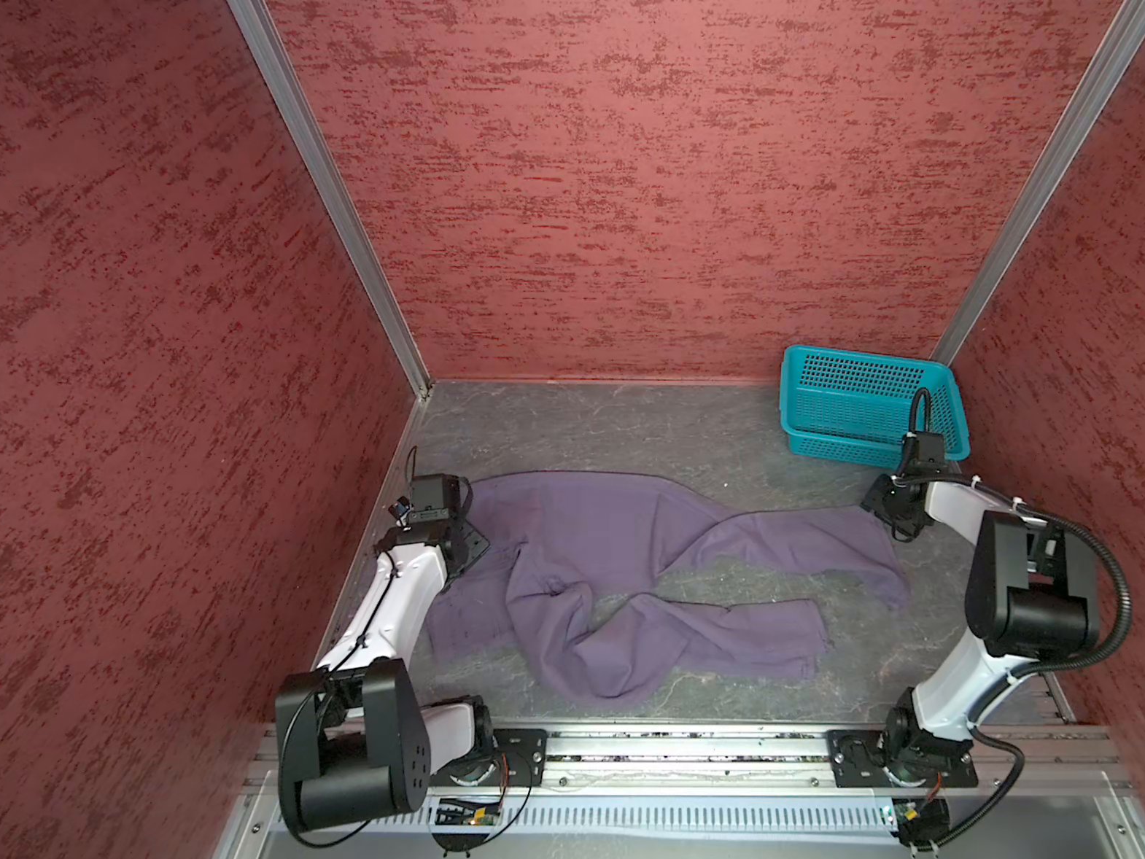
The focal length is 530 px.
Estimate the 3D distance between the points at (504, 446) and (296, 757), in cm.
75.0
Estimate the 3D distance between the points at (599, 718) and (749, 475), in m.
0.528
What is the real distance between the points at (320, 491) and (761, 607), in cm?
78.1
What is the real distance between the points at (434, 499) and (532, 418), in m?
0.497
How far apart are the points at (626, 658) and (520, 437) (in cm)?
53.0
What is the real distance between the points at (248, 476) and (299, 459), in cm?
10.8
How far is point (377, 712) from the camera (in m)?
0.417
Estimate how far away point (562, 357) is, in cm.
121.9
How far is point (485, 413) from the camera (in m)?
1.187
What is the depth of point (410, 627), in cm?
51.0
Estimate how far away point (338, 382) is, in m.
0.945
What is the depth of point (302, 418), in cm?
84.6
